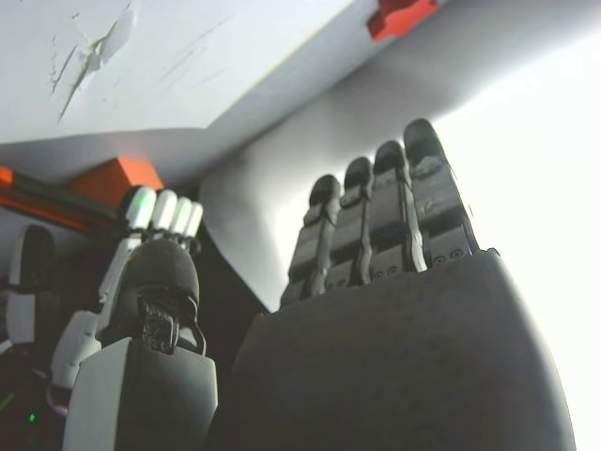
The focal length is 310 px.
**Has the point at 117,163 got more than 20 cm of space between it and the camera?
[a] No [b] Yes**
b

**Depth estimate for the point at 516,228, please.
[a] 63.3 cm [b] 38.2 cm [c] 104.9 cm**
b

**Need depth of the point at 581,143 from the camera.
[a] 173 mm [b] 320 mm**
b

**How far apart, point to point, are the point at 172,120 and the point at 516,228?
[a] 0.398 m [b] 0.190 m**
a

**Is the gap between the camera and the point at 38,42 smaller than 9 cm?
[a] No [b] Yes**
a

